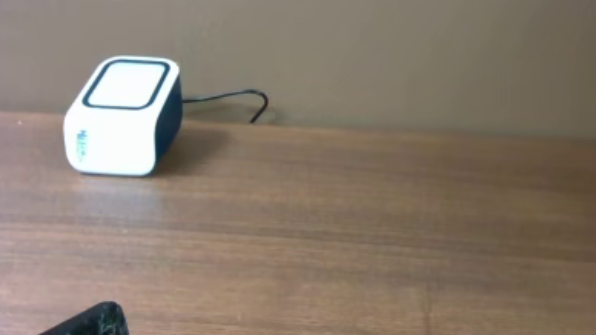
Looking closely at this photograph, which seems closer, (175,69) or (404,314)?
(404,314)

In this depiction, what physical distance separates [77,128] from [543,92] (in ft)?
1.707

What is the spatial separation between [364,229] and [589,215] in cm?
22.0

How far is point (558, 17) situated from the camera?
1.760 ft

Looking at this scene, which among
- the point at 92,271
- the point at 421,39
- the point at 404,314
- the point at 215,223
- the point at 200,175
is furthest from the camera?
the point at 421,39

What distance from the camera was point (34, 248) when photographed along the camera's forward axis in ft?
1.398

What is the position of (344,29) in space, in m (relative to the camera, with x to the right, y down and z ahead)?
(0.056, -0.162, 0.580)

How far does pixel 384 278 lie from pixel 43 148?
1.338ft

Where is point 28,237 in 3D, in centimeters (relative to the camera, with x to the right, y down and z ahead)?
(-21.5, 5.6, 43.9)

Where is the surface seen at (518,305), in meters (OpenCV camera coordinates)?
(0.161, 0.101, 0.350)

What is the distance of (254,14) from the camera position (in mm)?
588

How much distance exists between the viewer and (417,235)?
0.427 metres

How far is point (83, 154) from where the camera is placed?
51.9 centimetres

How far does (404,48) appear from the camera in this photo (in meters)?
0.580

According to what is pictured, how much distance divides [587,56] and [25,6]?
0.670 m

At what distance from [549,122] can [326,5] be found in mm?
316

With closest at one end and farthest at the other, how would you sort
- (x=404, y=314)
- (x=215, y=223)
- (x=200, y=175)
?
(x=404, y=314)
(x=215, y=223)
(x=200, y=175)

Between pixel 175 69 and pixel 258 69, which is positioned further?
pixel 258 69

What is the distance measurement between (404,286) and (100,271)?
228 millimetres

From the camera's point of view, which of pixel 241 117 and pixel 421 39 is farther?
pixel 241 117

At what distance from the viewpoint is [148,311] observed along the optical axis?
36.0cm

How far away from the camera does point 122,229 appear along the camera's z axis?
445 mm

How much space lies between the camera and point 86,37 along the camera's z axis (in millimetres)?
630
